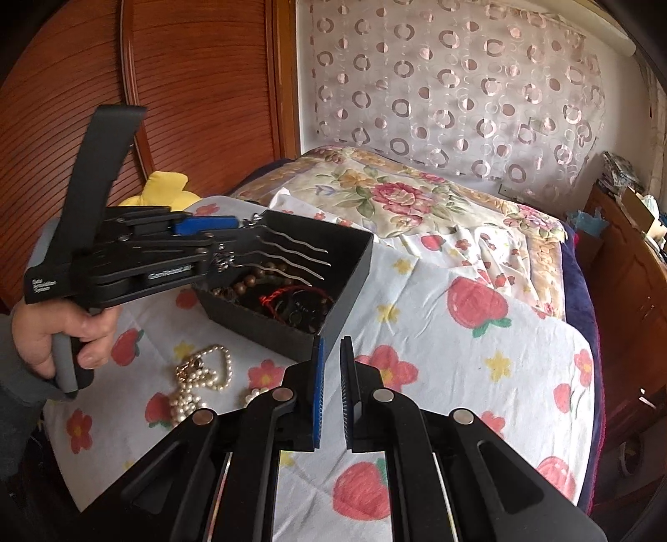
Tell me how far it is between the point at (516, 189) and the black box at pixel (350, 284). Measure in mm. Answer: Estimated: 1966mm.
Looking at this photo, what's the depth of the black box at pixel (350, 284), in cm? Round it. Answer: Approximately 21cm.
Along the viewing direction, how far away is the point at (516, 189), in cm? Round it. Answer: The point at (516, 189) sits about 146cm away.
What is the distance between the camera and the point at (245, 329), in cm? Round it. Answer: Roughly 21cm.
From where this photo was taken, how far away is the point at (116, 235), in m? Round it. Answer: The camera is 0.12m from the point at (116, 235).
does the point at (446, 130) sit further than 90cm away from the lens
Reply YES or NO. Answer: YES.
